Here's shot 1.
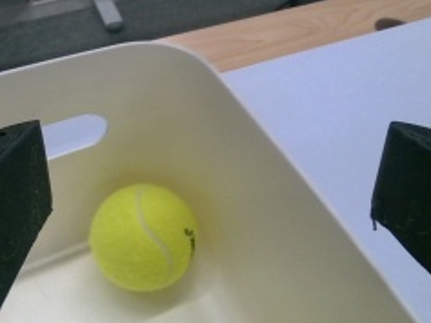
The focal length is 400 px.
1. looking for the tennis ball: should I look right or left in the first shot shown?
left
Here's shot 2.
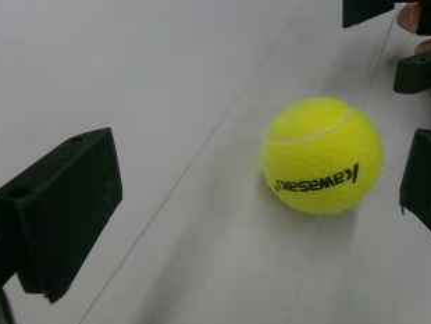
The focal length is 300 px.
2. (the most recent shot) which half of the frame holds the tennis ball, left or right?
right
